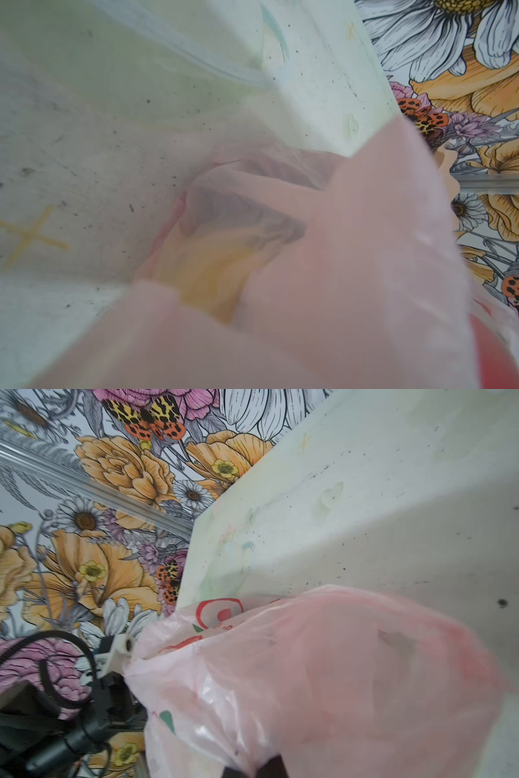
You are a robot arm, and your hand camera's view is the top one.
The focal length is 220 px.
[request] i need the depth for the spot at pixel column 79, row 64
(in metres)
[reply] It's about 0.117 m away.
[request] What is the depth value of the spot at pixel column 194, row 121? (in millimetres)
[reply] 164 mm, roughly.
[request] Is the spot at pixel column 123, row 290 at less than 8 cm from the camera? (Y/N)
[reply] N
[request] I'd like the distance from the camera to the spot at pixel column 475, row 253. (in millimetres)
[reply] 636 mm.
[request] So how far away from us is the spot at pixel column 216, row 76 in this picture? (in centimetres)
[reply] Depth: 17.8 cm.
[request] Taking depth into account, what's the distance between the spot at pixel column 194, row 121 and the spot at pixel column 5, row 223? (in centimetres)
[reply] That's roughly 11.6 cm.
